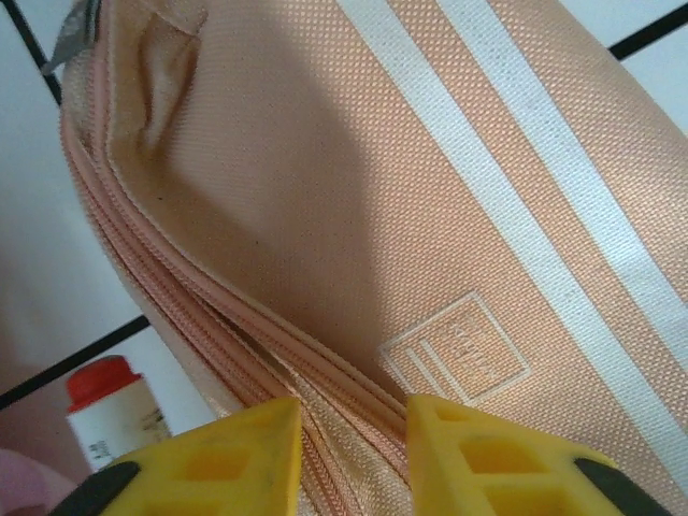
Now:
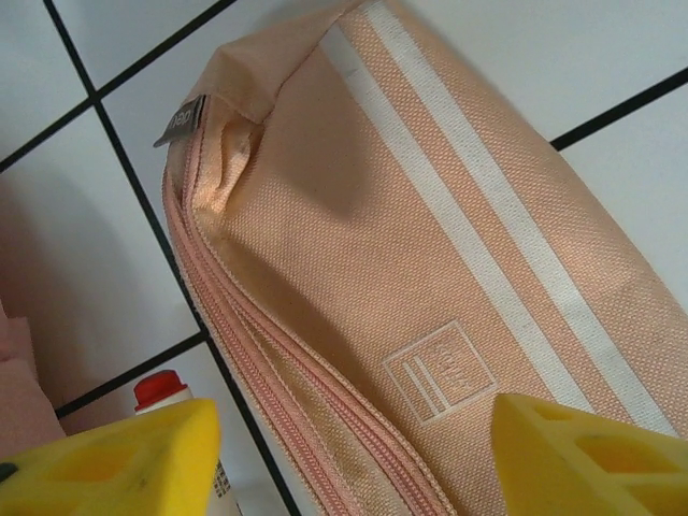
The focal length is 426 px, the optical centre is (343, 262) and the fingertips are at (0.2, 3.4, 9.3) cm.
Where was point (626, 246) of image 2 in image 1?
out of view
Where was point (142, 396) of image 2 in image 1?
[78, 392]
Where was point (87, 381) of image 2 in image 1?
[19, 370]
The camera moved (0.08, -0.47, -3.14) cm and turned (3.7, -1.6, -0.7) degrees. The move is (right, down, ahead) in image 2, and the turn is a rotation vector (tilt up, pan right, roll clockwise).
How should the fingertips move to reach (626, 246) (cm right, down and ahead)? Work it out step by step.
Match in image 1: out of view, so can't triangulate
Depth by eye ~ 12.3 cm
Right of the camera = (x - centre x) * depth / focal length = (626 - 343) * 12.3 / 426 = 8.2 cm
Down from the camera = (y - centre y) * depth / focal length = (246 - 262) * 12.3 / 426 = -0.5 cm
From the fingertips = (right, down, depth) - fingertips = (8.2, -0.5, 12.3) - (0.2, 3.4, 9.3) = (8.0, -3.9, 3.0) cm
Would the fingertips close on that exact spot? no
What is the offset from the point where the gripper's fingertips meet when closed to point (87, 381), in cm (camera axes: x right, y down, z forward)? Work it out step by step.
Match in image 1: (19, 370)
Lens distortion: small
Corrected for the turn = (19, 370) rotated by (-3.7, 1.6, 0.7) degrees = (30, 393)
Shift in x = 30 - 87 = -57 px
Pixels from centre = 30 - 343 = -313 px
Depth = (focal length * move right - pixels from centre * move ahead) / shift = (426 * 0.08 - (-313) * (-3.14)) / (-57) = (34.08 - 982.82) / (-57) = -948.74 / (-57) = 16.6 cm
Right of the camera = (x - centre x) * depth / focal length = (87 - 343) * 16.6 / 426 = -10.0 cm
Down from the camera = (y - centre y) * depth / focal length = (381 - 262) * 16.6 / 426 = 4.6 cm
From the fingertips = (right, down, depth) - fingertips = (-10.0, 4.6, 16.6) - (0.2, 3.4, 9.3) = (-10.2, 1.2, 7.3) cm
Would the fingertips close on that exact spot? no
